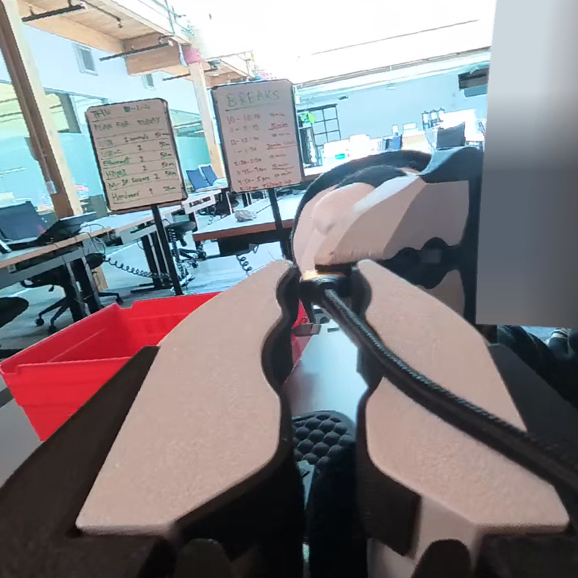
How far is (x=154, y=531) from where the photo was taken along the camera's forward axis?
0.063 m

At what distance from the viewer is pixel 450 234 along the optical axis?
189 mm

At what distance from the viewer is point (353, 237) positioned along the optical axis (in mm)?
149

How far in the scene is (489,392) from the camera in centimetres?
8.0

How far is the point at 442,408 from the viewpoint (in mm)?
77

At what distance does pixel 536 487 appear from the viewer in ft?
0.210

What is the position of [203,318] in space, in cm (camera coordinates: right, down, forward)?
(-1.8, 0.7, 10.4)

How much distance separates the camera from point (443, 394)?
0.079 m

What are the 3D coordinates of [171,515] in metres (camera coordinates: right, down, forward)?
(-0.016, 0.031, 0.065)

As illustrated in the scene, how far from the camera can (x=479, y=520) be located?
0.199 feet

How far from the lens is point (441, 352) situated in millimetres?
90

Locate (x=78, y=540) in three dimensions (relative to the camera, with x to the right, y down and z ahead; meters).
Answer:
(-0.027, 0.033, 0.063)
